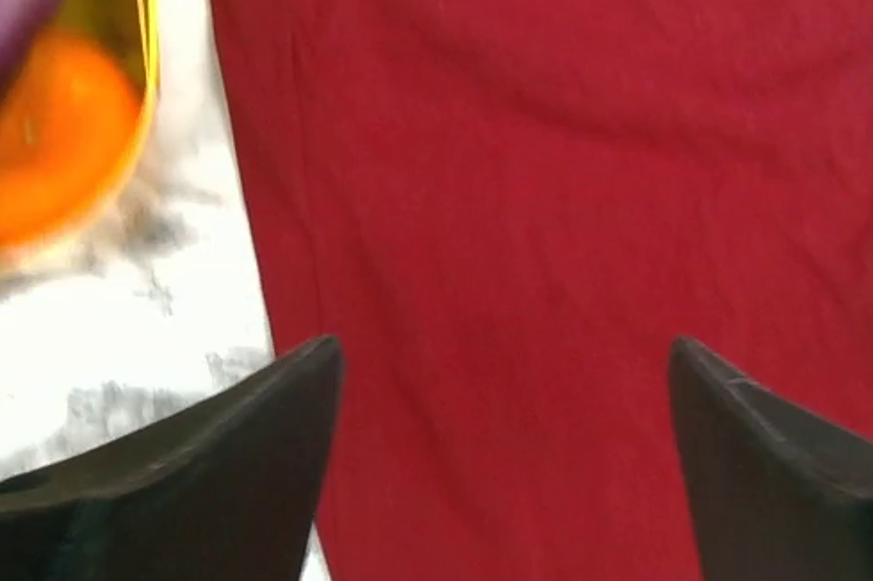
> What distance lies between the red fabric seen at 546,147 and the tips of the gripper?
Around 22.0 centimetres to the red fabric seen at 546,147.
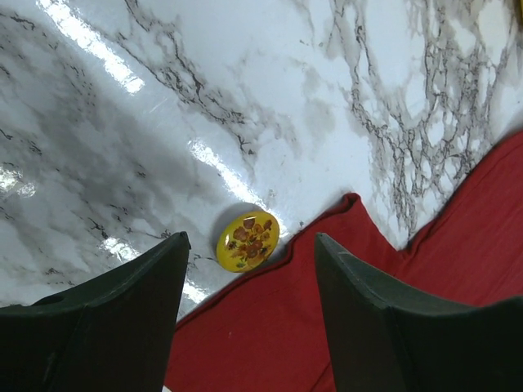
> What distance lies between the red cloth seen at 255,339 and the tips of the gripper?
Around 11.4 centimetres to the red cloth seen at 255,339.
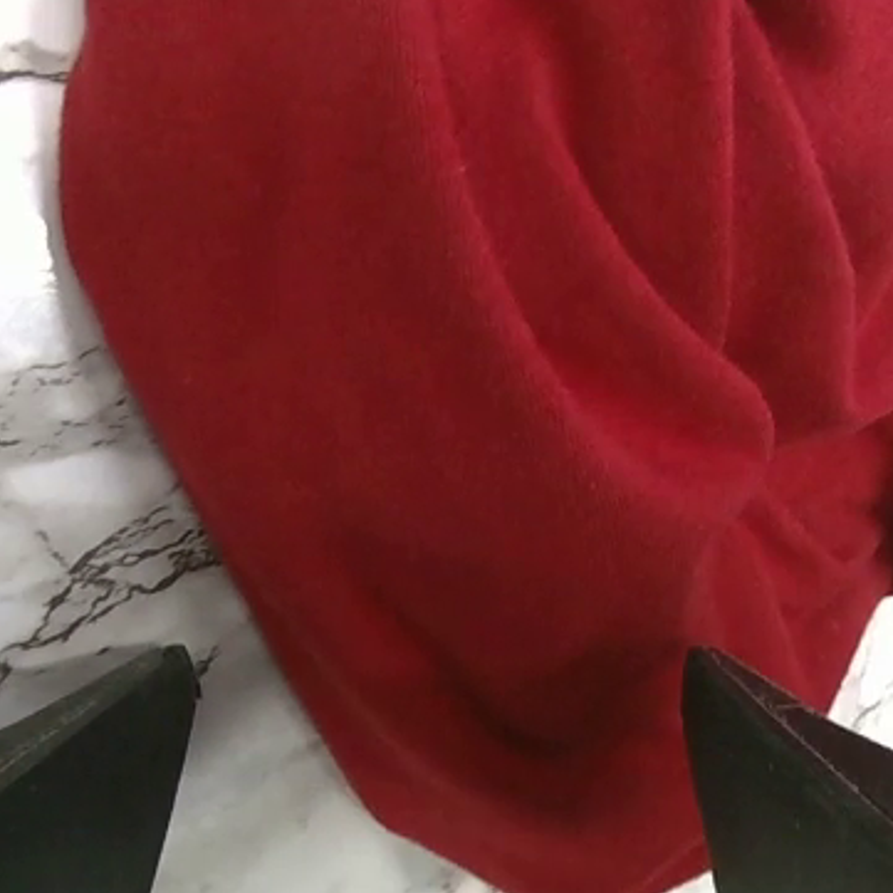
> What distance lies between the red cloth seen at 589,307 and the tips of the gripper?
Around 5.9 centimetres to the red cloth seen at 589,307.
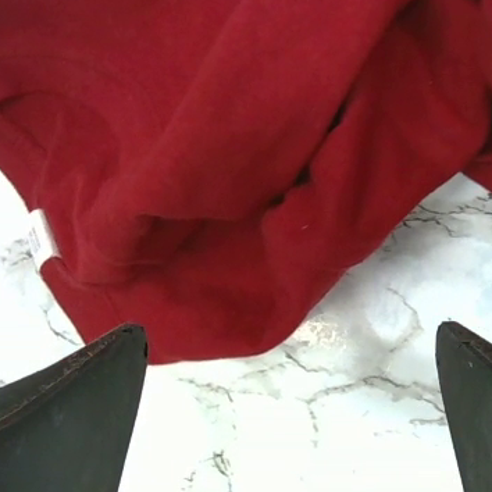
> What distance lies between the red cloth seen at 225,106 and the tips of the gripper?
Around 8.1 centimetres to the red cloth seen at 225,106.
